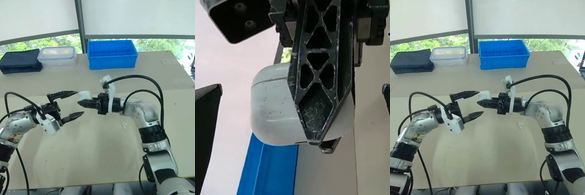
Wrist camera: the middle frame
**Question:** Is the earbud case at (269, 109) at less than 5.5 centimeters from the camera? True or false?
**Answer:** False

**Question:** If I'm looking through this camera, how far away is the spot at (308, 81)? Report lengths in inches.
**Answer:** Roughly 3.9 inches

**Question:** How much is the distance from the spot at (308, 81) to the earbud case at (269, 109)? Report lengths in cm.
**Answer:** Roughly 2.4 centimeters

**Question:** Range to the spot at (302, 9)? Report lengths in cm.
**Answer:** Roughly 11.1 centimeters

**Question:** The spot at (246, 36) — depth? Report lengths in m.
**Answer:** Roughly 0.171 meters

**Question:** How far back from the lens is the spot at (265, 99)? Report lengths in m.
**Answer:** Roughly 0.113 meters

